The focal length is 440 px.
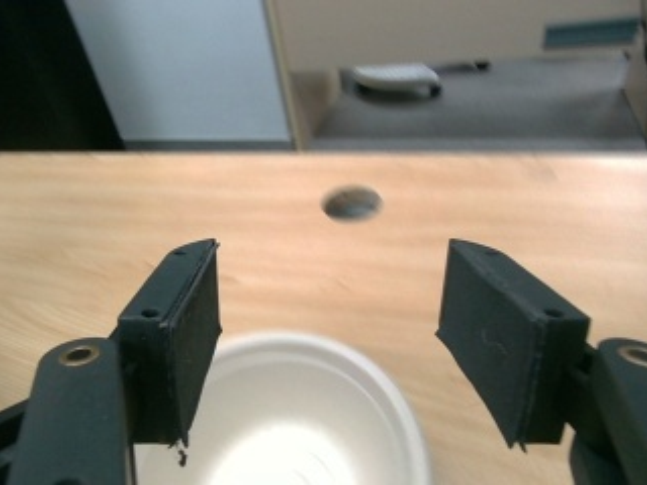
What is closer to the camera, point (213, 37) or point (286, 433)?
point (286, 433)

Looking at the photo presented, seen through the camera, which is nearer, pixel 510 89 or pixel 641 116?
pixel 641 116

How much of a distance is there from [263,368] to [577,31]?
137.4 centimetres

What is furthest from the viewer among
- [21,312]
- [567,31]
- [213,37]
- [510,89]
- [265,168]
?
[510,89]

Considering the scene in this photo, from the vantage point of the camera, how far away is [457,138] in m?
1.635

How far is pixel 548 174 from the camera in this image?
14.75 inches

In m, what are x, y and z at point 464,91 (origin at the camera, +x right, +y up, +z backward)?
(0.603, 0.651, -1.935)

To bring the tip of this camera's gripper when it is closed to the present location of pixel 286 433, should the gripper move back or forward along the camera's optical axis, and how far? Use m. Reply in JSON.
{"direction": "forward", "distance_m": 0.116}

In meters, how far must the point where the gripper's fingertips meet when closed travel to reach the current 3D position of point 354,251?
0.223

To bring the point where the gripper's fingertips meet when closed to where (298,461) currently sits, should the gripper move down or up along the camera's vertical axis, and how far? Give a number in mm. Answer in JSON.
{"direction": "down", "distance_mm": 103}

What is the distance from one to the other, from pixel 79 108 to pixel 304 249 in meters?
1.471

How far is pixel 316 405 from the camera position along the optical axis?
0.224 meters

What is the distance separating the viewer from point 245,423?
226 mm

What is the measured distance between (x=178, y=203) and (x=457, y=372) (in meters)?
0.303

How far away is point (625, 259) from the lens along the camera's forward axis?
0.964ft

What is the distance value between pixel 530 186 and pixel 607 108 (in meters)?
1.605

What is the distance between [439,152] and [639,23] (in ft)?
2.035

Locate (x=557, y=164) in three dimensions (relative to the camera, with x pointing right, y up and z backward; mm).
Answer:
(197, 66, -385)

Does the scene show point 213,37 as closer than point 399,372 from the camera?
No

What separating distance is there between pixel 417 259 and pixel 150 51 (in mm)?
1606

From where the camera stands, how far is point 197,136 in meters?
1.787

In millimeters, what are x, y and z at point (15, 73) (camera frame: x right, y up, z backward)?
(-976, 535, -1317)

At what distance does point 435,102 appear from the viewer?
189.4cm

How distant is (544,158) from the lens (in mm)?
395

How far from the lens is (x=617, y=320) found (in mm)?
259

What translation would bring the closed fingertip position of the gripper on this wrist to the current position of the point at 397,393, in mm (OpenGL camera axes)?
(30, -59, -79)

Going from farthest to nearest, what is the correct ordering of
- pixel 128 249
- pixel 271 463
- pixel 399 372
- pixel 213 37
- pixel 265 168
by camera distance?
pixel 213 37, pixel 265 168, pixel 128 249, pixel 399 372, pixel 271 463
